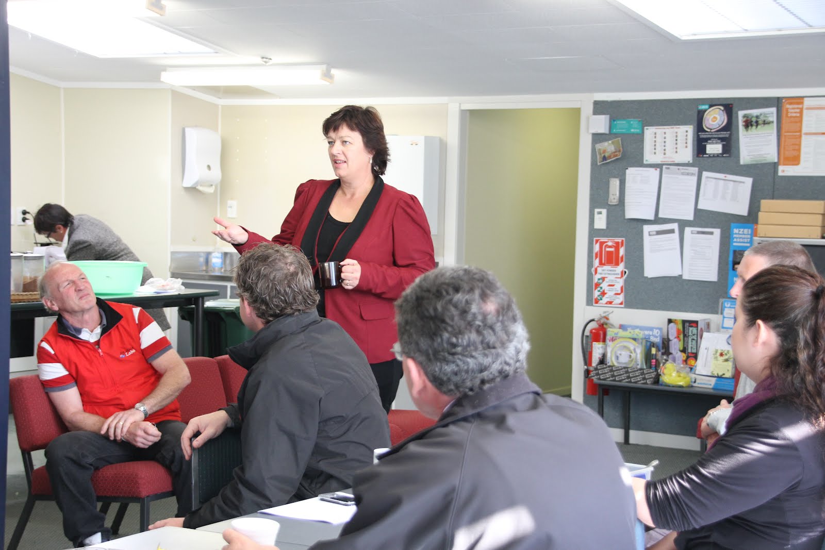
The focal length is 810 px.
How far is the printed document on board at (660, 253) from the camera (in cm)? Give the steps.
Opposite edges: (661, 224), (661, 277)
Physical size ≈ 35.4 cm
Size in the image = 277 - 224 = 53 px
Depth = focal length * physical size / size in the image = 810 * 35.4 / 53 = 541.0 cm
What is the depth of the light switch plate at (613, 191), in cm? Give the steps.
Opposite edges: (614, 177), (613, 204)
Physical size ≈ 18.5 cm
Size in the image = sqrt((614 - 613)^2 + (204 - 177)^2) = 27 px
Depth = focal length * physical size / size in the image = 810 * 18.5 / 27 = 555.0 cm
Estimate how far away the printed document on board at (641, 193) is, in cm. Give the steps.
Opposite edges: (643, 167), (640, 219)
Physical size ≈ 34.9 cm
Size in the image = sqrt((643 - 640)^2 + (219 - 167)^2) = 52 px
Depth = focal length * physical size / size in the image = 810 * 34.9 / 52 = 543.6 cm
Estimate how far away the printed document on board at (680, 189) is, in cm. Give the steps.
Opposite edges: (680, 166), (675, 219)
Physical size ≈ 35.5 cm
Size in the image = sqrt((680 - 675)^2 + (219 - 166)^2) = 53 px
Depth = focal length * physical size / size in the image = 810 * 35.5 / 53 = 542.5 cm
